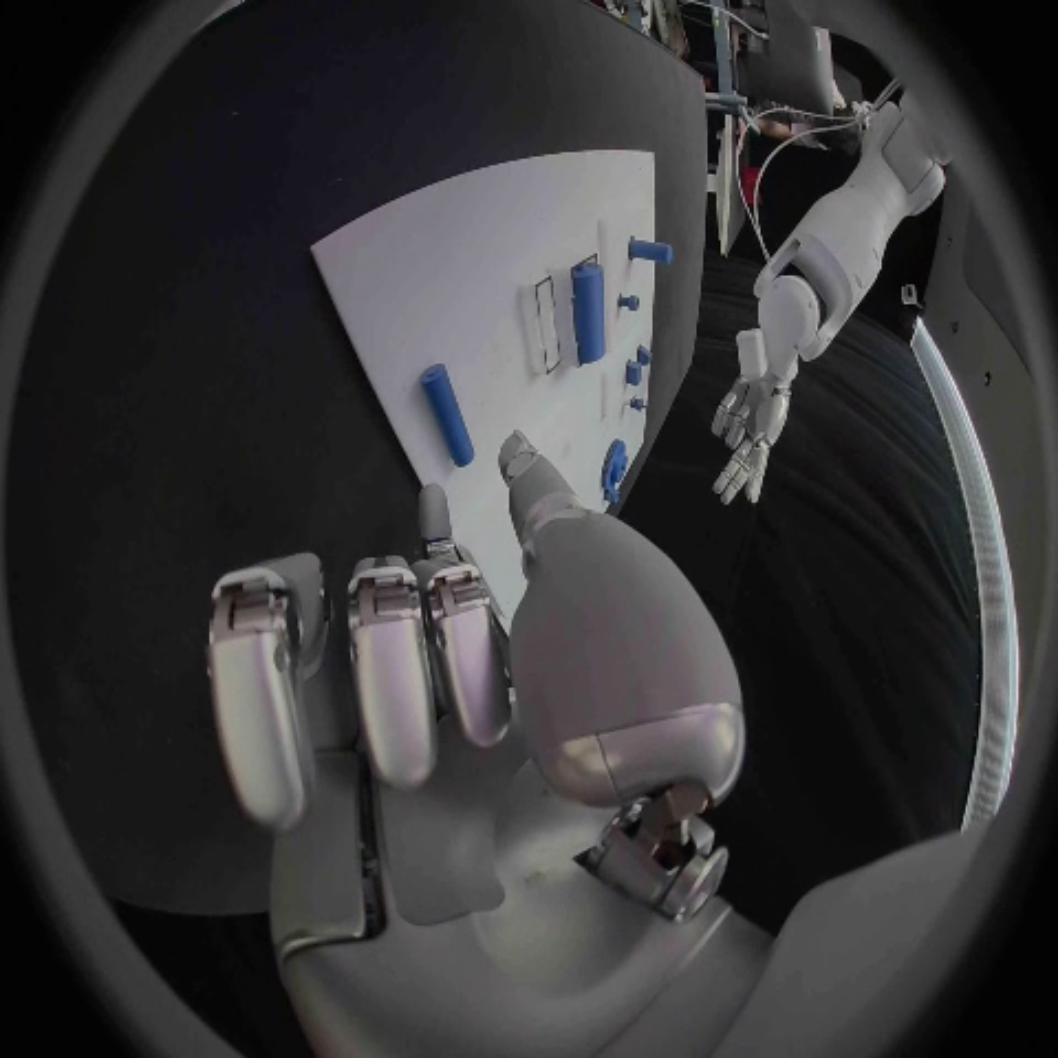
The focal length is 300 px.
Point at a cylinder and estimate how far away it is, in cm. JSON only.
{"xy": [450, 411], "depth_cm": 14.9}
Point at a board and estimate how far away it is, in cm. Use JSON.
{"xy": [441, 265], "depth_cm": 12.9}
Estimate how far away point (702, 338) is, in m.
1.212
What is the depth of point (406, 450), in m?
0.153
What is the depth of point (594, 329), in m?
0.206
